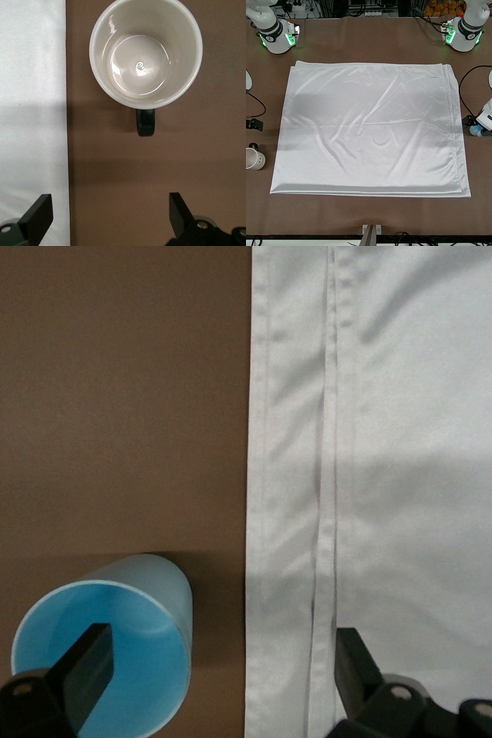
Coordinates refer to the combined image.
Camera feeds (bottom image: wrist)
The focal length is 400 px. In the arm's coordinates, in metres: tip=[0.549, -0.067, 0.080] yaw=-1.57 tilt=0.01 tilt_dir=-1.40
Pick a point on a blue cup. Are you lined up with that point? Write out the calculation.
Blue cup: pixel (146, 656)
Spot straight below the gripper: (231, 584)
Gap right in the picture ≈ -0.051 m
Gap up in the picture ≈ -0.037 m
Picture right, in the arm's axes = (cos(yaw), sin(yaw)) = (cos(-1.57), sin(-1.57)) = (0.001, -1.000)
Picture up, in the arm's axes = (-sin(yaw), cos(yaw)) = (1.000, 0.001)
Move = gap right × picture right + gap up × picture up = -0.051 × (0.001, -1.000) + (-0.037) × (1.000, 0.001) = (-0.037, 0.051) m
Target = tip + move = (0.549, -0.067) + (-0.037, 0.051) = (0.512, -0.016) m
Length of the move = √((-0.037)² + 0.051²) = 0.063 m
Lined up (within 0.02 m)? 0.063 ≥ 0.02, so no
